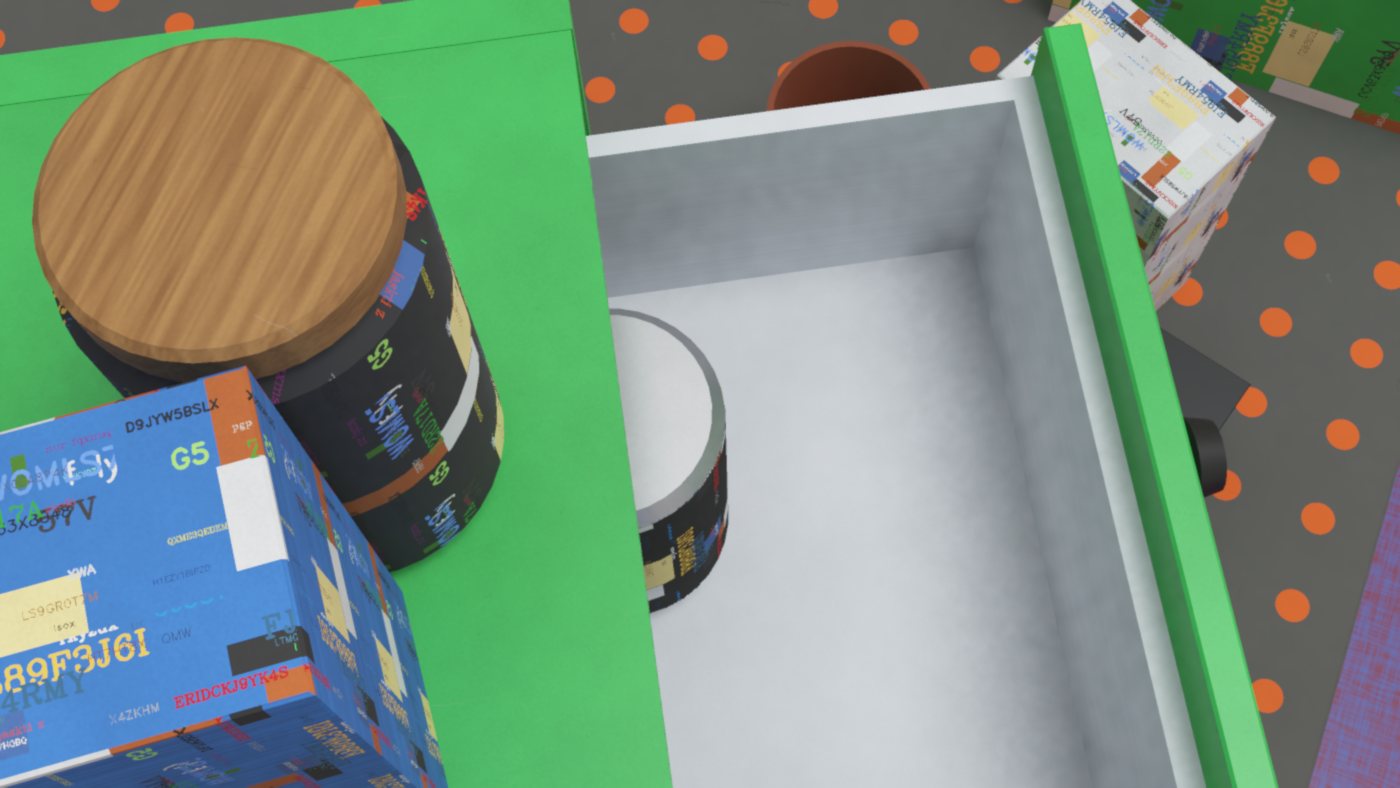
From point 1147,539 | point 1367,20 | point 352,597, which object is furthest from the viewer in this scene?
point 1367,20

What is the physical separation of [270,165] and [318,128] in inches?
0.48

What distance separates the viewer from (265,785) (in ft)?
1.162

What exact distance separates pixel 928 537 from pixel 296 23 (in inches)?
11.07

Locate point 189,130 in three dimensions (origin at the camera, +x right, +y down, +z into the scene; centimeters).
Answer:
(-10.3, -5.3, 35.6)

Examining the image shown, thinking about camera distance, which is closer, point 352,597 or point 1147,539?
point 352,597

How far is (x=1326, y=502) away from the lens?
2.710 feet

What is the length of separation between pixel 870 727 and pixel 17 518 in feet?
1.186

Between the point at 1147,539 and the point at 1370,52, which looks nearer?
the point at 1147,539

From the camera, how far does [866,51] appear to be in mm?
821

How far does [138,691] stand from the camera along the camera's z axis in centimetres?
30.4

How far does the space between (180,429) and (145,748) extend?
0.057 meters

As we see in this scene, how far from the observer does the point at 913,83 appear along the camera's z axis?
0.818 m

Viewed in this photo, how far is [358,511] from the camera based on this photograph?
1.391ft

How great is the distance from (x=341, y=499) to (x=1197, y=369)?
49.1 centimetres

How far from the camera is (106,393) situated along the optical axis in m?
0.499

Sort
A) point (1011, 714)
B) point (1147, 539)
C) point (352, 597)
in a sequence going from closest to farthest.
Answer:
1. point (352, 597)
2. point (1147, 539)
3. point (1011, 714)

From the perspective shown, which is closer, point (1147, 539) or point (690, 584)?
point (1147, 539)

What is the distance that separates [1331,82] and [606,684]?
58.2cm

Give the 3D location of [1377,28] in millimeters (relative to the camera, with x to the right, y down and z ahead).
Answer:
(318, -171, 830)

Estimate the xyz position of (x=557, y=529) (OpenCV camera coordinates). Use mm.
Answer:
(-39, 37, 482)

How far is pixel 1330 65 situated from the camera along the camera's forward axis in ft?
2.847

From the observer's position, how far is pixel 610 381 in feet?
1.631
